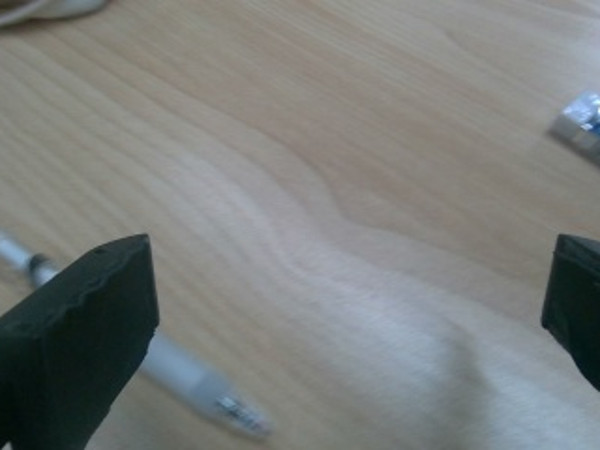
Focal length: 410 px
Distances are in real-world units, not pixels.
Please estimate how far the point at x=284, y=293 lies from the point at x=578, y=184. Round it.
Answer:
The direct distance between the point at x=284, y=293 and the point at x=578, y=184 works out to 12 cm.
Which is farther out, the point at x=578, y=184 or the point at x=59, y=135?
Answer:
Given the point at x=578, y=184 and the point at x=59, y=135, the farther one from the lens is the point at x=59, y=135.
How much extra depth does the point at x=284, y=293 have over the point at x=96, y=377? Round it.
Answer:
The distance from the camera to the point at x=284, y=293 exceeds that to the point at x=96, y=377 by 7 cm.
